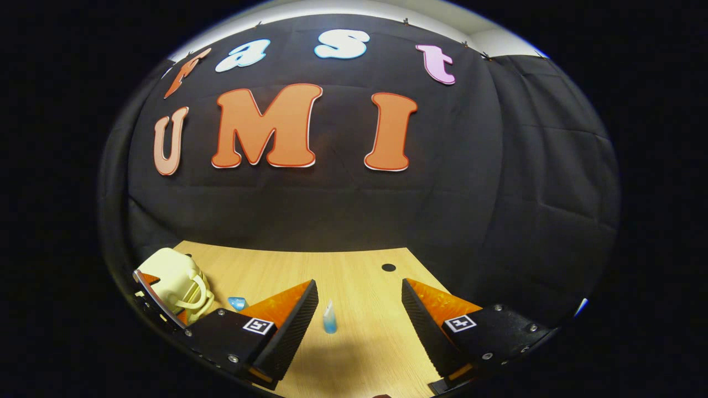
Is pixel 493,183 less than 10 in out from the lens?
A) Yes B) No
B
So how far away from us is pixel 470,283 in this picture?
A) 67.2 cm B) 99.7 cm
A
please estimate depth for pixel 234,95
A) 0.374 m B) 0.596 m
A
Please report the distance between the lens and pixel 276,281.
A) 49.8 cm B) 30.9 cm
A
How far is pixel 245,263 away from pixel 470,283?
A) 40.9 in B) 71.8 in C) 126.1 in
A
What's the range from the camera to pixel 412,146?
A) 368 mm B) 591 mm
B
